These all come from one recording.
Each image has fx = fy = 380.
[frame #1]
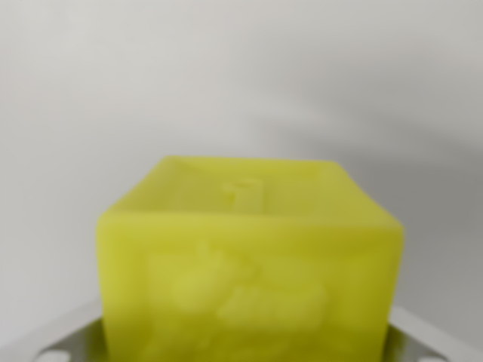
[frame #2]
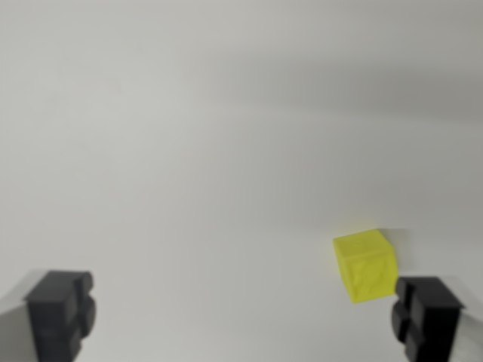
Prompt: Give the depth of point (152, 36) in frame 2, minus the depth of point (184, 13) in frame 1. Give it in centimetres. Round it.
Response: 18 centimeters

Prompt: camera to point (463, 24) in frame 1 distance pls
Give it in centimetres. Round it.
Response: Roughly 22 centimeters

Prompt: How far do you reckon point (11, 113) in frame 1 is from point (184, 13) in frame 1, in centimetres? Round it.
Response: Roughly 12 centimeters

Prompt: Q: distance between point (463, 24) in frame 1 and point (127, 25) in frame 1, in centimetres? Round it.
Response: Roughly 20 centimeters

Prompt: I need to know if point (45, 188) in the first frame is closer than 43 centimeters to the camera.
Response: Yes

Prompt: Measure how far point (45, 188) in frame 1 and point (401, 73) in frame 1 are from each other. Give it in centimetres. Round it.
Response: Roughly 24 centimeters

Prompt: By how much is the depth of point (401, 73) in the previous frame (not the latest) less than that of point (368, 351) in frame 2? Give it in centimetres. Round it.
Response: 26 centimeters

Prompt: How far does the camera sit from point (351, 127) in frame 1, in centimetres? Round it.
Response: Roughly 24 centimeters

